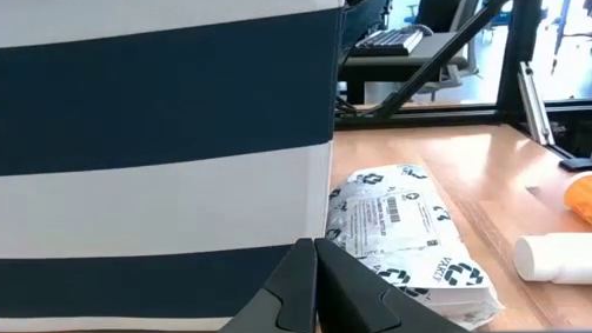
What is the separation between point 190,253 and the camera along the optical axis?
0.219m

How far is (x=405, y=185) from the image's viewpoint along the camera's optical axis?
382 mm

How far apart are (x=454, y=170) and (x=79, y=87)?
0.480 meters

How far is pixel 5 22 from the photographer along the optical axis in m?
0.150

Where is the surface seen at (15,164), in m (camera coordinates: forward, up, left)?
(0.188, 0.001, 0.145)

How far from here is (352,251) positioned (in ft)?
1.011

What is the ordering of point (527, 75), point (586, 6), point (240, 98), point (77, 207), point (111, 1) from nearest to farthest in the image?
point (111, 1) < point (240, 98) < point (77, 207) < point (527, 75) < point (586, 6)

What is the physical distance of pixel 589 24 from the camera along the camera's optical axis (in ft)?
11.285

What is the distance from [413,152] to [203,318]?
1.438ft

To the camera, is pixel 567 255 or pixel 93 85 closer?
pixel 93 85

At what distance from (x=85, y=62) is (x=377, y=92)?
97.2 centimetres

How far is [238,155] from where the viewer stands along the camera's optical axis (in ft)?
0.619

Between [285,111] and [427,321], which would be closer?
[427,321]

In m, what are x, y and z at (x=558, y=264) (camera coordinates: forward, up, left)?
(0.302, -0.076, -0.203)

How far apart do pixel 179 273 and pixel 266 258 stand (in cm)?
5.6

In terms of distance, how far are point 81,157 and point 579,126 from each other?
0.766 meters

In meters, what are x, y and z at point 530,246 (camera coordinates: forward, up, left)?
(0.310, -0.064, -0.187)

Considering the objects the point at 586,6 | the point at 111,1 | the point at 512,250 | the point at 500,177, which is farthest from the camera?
the point at 586,6

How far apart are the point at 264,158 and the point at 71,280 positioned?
0.518 ft

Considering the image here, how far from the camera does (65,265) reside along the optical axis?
0.228 m

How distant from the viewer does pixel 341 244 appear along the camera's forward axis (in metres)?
0.322

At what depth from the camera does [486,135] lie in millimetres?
644

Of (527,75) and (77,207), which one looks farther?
(527,75)
